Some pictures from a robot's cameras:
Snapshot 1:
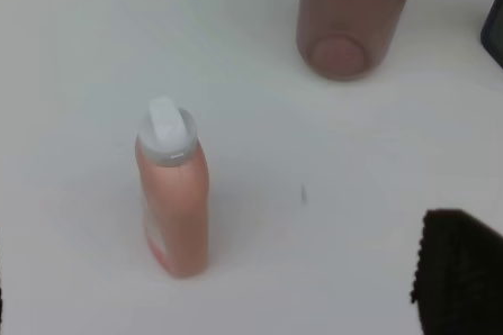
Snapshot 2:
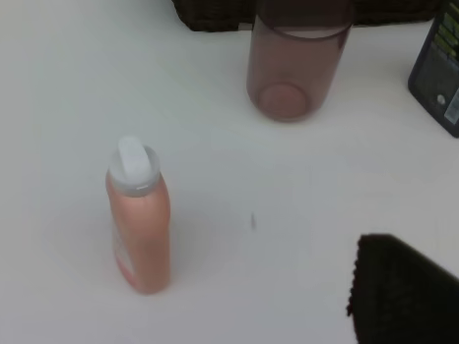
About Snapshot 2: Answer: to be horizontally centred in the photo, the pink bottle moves right.
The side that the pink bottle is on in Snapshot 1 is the left.
